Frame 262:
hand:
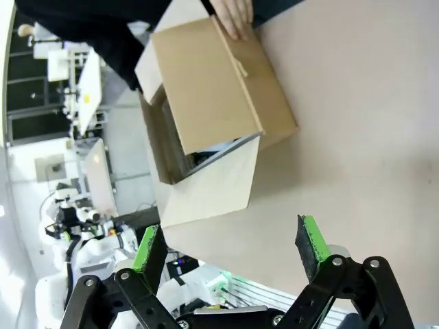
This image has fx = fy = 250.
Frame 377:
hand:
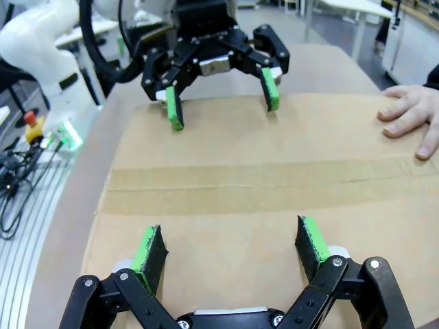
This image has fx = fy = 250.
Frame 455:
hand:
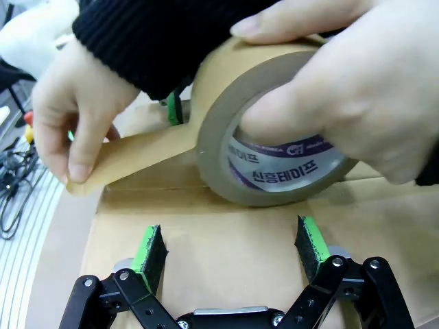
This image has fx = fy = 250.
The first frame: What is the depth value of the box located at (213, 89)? 0.378 m.
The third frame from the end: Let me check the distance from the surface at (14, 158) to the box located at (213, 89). 5.192 m.
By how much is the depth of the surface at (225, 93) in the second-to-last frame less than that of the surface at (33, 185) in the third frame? 0.086 m.
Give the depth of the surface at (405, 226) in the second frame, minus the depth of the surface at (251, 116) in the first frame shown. -0.222 m.
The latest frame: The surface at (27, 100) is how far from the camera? 2.814 m.
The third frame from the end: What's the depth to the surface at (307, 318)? 0.069 m.
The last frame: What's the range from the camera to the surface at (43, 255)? 0.296 m.
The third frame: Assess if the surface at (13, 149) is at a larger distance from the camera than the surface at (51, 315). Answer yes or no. Yes.
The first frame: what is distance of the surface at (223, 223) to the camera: 0.664 m.
